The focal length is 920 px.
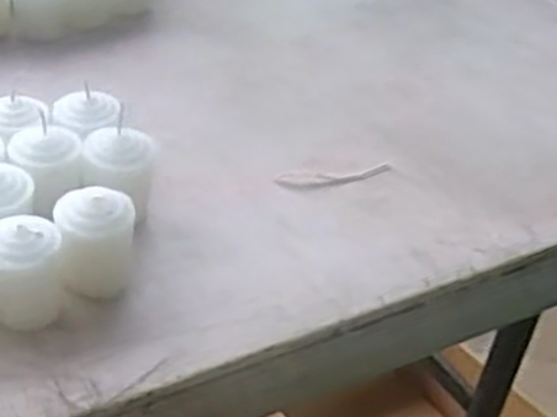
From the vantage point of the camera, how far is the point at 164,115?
0.577 m

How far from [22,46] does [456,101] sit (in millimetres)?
292

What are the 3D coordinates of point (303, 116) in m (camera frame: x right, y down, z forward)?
(0.014, -0.058, 0.598)

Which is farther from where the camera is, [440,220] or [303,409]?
[303,409]

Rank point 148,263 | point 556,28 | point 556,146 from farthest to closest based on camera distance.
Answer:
1. point 556,28
2. point 556,146
3. point 148,263

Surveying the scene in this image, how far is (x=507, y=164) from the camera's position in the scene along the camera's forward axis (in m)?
0.568

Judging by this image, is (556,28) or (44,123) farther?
(556,28)

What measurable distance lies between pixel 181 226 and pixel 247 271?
1.90 inches

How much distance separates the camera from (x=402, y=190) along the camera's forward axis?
0.539m

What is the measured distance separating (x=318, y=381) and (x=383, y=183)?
0.437ft

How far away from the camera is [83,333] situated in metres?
0.421

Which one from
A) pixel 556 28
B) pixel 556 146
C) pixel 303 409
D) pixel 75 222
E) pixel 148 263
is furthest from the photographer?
pixel 303 409

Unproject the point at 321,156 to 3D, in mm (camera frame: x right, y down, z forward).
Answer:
(23, -30, 555)

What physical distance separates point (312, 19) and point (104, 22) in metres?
0.158

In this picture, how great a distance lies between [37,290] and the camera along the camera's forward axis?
1.347ft

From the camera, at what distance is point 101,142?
0.466 metres

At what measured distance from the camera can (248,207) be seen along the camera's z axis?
20.20 inches

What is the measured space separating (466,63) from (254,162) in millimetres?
195

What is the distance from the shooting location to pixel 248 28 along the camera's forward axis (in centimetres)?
69.2

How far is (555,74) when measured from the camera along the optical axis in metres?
0.658

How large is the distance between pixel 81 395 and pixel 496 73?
0.387 meters

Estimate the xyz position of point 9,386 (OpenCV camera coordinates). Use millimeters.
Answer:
(-118, 79, 392)

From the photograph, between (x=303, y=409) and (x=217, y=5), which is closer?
(x=217, y=5)
